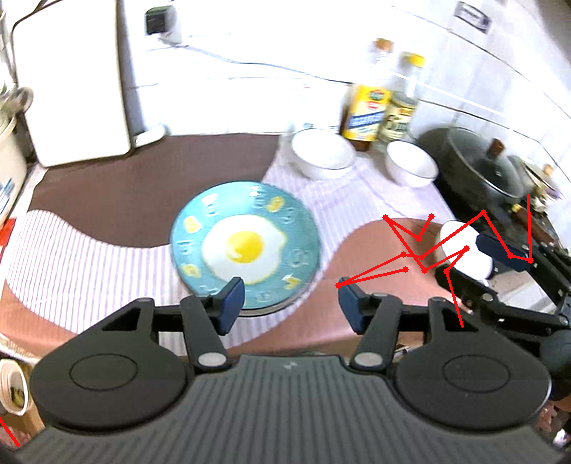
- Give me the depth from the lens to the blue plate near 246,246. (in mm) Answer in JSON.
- {"answer_mm": 365}
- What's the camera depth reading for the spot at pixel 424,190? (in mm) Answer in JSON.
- {"answer_mm": 540}
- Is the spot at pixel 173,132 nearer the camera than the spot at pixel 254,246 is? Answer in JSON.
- {"answer": false}
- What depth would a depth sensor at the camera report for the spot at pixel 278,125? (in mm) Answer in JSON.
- {"answer_mm": 578}
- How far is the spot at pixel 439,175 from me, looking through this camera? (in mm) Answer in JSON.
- {"answer_mm": 563}
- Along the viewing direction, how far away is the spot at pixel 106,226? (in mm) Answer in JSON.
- {"answer_mm": 367}
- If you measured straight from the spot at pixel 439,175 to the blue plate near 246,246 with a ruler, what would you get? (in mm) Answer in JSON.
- {"answer_mm": 487}
